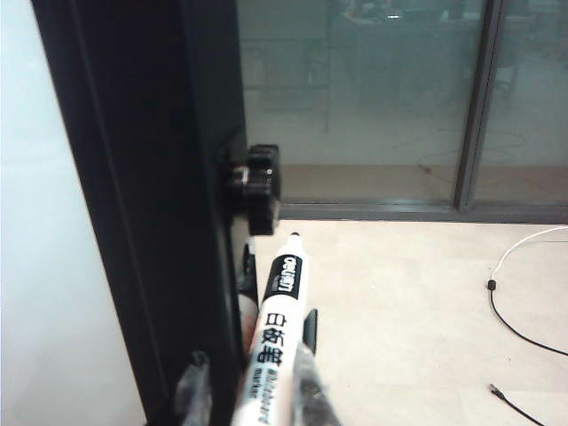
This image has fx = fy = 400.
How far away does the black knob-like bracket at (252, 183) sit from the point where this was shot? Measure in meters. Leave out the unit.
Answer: 0.090
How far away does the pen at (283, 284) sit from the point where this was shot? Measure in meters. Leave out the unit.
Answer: 0.136
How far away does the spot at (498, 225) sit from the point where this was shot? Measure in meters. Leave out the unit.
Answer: 1.864
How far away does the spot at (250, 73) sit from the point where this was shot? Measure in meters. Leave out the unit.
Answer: 1.630
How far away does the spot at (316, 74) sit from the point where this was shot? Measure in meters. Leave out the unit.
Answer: 1.618
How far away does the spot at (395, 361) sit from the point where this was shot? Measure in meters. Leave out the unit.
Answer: 1.162
